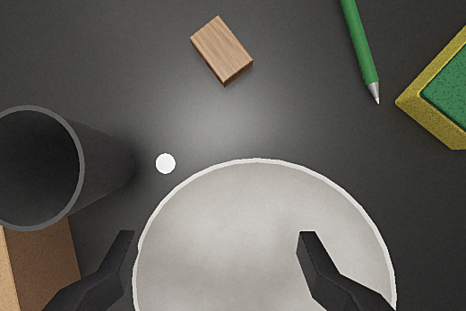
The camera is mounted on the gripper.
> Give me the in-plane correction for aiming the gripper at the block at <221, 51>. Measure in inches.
Right 0.1 in; up 3.8 in
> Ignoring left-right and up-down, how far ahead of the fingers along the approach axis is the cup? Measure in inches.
2.4 in
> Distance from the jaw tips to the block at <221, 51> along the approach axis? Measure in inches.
4.9 in
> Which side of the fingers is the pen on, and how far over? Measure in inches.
Right 4.8 in
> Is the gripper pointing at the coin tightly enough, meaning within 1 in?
No
